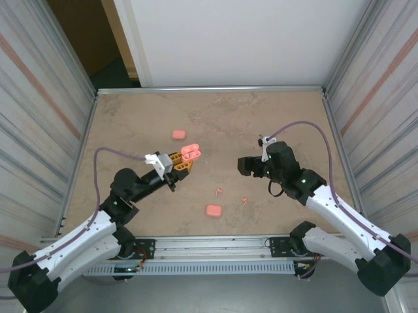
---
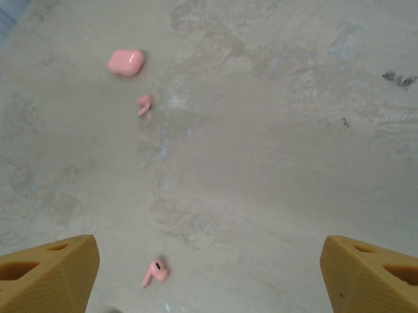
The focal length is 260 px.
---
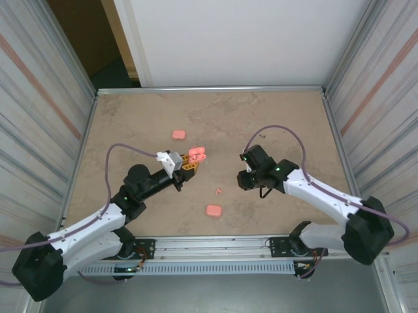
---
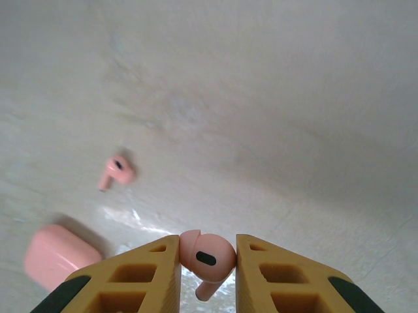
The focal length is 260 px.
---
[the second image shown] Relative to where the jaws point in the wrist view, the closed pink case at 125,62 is 0.9 inches up.
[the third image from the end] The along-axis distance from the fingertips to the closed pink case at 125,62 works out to 13.9 inches.
